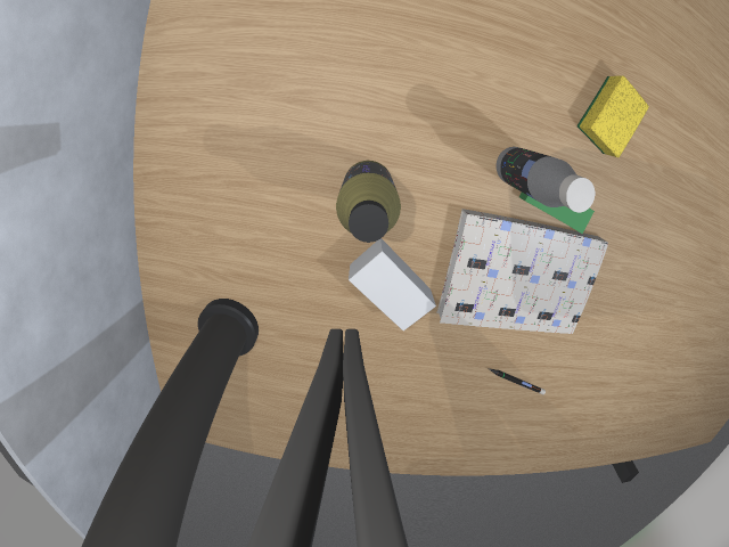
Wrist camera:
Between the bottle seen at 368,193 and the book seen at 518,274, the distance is 0.250 m.
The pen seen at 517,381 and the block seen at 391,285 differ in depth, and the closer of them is the block.
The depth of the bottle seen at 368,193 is 0.278 m.
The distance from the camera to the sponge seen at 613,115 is 0.320 m.
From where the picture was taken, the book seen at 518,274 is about 0.423 m away.
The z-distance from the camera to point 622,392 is 0.562 m.
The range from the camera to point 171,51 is 0.327 m.
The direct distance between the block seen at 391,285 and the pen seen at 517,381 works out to 0.295 m.
